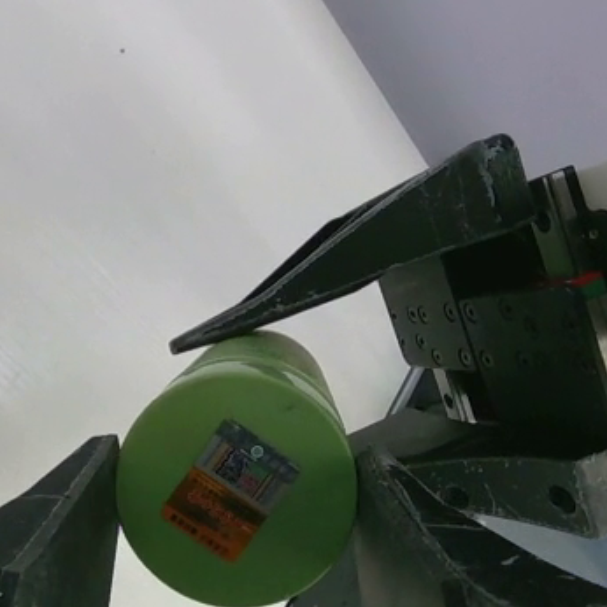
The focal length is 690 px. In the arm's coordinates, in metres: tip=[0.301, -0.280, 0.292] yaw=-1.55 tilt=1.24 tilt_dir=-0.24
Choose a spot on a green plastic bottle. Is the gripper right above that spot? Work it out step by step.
Green plastic bottle: at (234, 478)
Going straight down, the gripper lands at: (234, 461)
Offset right in the image ~ -0.008 m
Offset up in the image ~ -0.005 m
Image right, in the arm's axes = (cos(yaw), sin(yaw)) = (cos(-1.55), sin(-1.55)) = (0.021, -1.000)
Image up, in the arm's axes = (-sin(yaw), cos(yaw)) = (1.000, 0.021)
Move = offset right * image right + offset up * image up = -0.008 * (0.021, -1.000) + (-0.005) * (1.000, 0.021) = (-0.005, 0.008) m
New position = tip + move = (0.301, -0.280) + (-0.005, 0.008) = (0.296, -0.272) m
Length of the move = sqrt((-0.005)**2 + 0.008**2) = 0.009 m
Lined up (within 0.02 m)? 0.009 < 0.02, so yes
